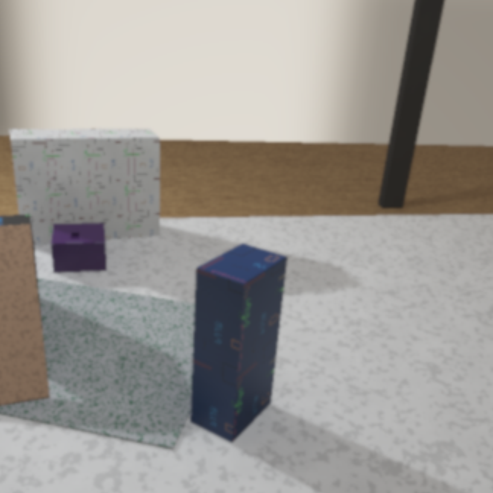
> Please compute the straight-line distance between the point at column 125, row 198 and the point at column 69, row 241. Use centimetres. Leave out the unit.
15.6
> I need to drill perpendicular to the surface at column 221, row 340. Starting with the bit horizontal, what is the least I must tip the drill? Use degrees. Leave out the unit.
0
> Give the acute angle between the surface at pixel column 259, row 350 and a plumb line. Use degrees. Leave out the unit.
0
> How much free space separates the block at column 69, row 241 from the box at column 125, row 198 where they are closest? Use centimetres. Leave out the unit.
3.4
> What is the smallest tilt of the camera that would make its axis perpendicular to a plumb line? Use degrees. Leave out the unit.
23
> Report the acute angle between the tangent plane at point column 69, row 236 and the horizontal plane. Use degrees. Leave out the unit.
4
